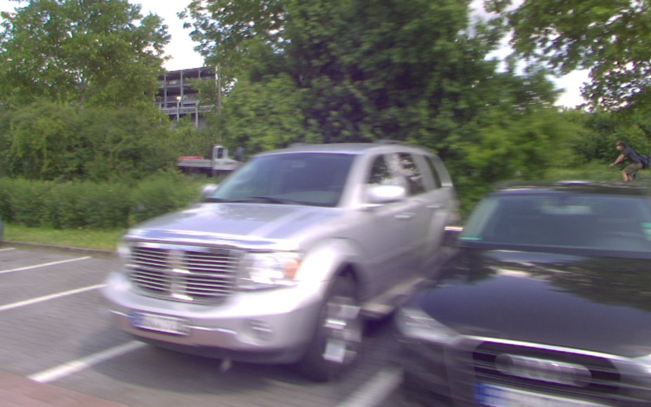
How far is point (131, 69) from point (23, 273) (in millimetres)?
22738

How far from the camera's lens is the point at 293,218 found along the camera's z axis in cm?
406

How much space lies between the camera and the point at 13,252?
10584mm

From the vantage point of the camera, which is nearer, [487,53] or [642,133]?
[487,53]

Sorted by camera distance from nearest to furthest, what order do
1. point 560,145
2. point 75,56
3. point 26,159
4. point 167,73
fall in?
1. point 560,145
2. point 26,159
3. point 75,56
4. point 167,73

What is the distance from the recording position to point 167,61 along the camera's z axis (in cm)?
3392

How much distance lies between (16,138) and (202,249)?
54.6 feet

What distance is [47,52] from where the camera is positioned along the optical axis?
2840 centimetres

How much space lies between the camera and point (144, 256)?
12.9 ft

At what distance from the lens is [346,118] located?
12.7m

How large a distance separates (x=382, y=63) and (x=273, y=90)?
101 inches

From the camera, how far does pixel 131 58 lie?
29257mm

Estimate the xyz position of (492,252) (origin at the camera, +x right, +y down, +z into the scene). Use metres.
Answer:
(1.24, 0.34, 4.02)

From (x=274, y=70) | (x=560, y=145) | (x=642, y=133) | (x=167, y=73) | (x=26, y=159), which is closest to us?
(x=560, y=145)

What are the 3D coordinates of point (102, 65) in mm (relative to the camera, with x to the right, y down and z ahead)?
(-12984, -7676, 30108)

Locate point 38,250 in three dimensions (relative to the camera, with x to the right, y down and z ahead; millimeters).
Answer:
(-5908, 931, 10806)

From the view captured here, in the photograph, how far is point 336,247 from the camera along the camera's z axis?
13.3ft

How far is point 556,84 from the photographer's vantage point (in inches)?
473

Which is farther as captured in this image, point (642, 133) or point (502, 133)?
point (642, 133)

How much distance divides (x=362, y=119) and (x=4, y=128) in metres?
15.2

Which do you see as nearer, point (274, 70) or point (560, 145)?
point (560, 145)

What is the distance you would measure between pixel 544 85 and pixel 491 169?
2.14 metres

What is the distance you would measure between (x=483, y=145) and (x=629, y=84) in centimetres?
2976
